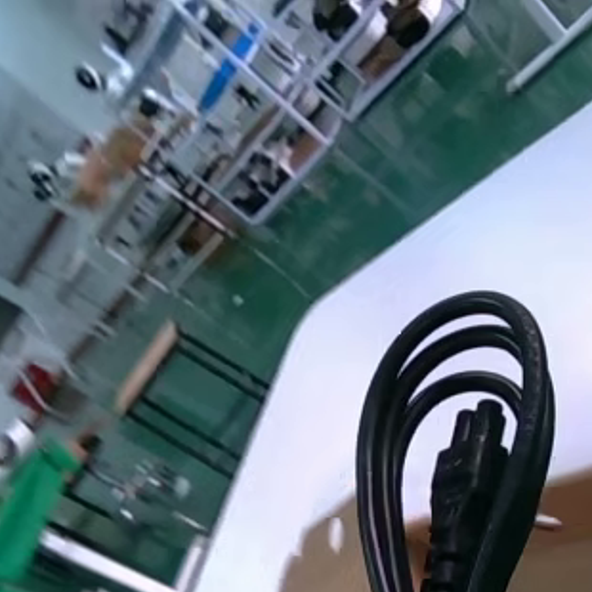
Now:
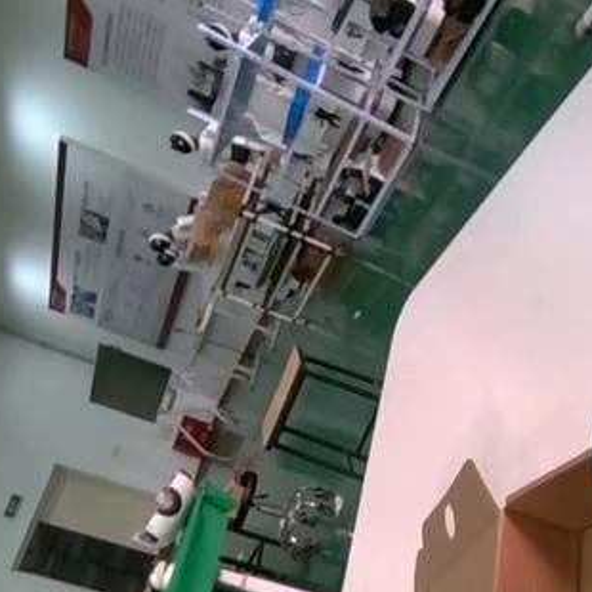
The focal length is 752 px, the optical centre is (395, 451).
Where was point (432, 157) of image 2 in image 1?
[343, 165]
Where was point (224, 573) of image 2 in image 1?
[46, 537]
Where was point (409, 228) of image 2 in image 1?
[306, 228]
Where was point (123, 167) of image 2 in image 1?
[14, 84]
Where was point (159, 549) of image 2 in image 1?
out of view
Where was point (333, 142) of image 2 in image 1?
[247, 122]
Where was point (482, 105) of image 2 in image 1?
[401, 129]
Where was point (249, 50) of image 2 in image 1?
[182, 7]
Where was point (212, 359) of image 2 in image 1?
[73, 310]
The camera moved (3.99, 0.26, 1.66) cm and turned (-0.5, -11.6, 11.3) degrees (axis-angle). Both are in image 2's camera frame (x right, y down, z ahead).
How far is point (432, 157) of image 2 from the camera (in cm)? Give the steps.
Same point in image 1: (343, 165)
Lens distortion: small
Without the rotation = (343, 165) rotated by (0.5, 11.6, -11.3) degrees = (439, 159)
Parallax in x = 439 − 432 = 7 px, too small to triangulate
Depth ≈ 436.3 cm
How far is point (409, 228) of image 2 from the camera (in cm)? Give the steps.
Same point in image 1: (306, 228)
Lens distortion: small
Without the rotation = (306, 228) rotated by (0.5, 11.6, -11.3) degrees = (415, 230)
Parallax in x = 415 − 409 = 6 px, too small to triangulate
Depth ≈ 431.1 cm
